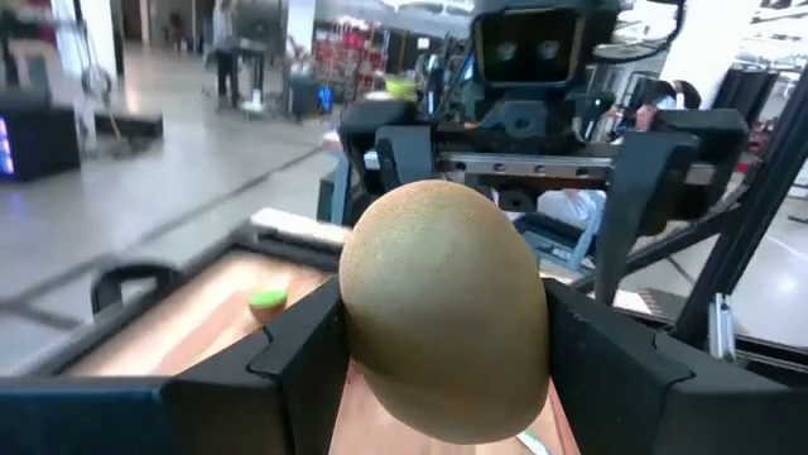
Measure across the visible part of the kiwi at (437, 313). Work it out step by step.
Actual size: about 4.4 cm
Opposite edges: (349, 329), (544, 295)
Size in the image = sqrt((544 - 349)^2 + (329 - 295)^2) = 198 px
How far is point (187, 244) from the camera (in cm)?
246.4
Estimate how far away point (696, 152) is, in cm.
16.8
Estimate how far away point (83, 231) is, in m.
2.392
